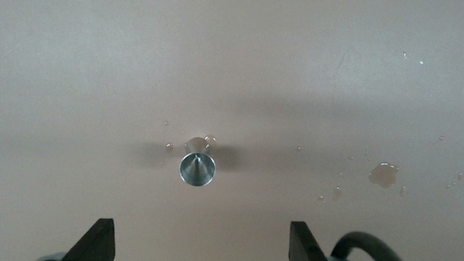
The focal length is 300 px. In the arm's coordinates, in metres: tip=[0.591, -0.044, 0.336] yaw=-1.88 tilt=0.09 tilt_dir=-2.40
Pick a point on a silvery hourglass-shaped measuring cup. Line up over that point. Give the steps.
Silvery hourglass-shaped measuring cup: pixel (197, 167)
Spot straight below the gripper: (199, 133)
Error right in the picture ≈ -0.003 m
Error up in the picture ≈ -0.028 m
Picture right, in the arm's axes = (cos(yaw), sin(yaw)) = (cos(-1.88), sin(-1.88)) = (-0.304, -0.953)
Picture up, in the arm's axes = (-sin(yaw), cos(yaw)) = (0.953, -0.304)
Move = error right × picture right + error up × picture up = -0.003 × (-0.304, -0.953) + (-0.028) × (0.953, -0.304) = (-0.026, 0.011) m
Target = tip + move = (0.591, -0.044) + (-0.026, 0.011) = (0.565, -0.033) m
Distance to move = √((-0.026)² + 0.011²) = 0.028 m
Lined up to begin with (within 0.02 m)? 0.028 ≥ 0.02, so no
